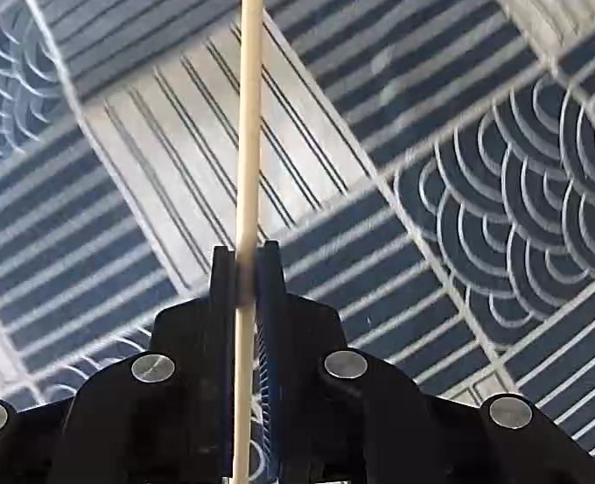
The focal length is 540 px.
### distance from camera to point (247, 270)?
The camera's distance to point (247, 270) comes out to 12.4 centimetres.

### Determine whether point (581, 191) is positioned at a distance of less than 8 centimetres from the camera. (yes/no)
No.

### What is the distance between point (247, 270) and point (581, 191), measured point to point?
Measured in 3D, the distance from point (247, 270) to point (581, 191) is 12.2 centimetres.

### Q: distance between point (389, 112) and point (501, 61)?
Going straight from point (389, 112) to point (501, 61) covers 4.5 centimetres.

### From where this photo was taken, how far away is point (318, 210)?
Looking through the camera, point (318, 210) is about 18.1 centimetres away.

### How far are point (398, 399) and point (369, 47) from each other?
From point (398, 399) to point (369, 47) it is 13.7 centimetres.

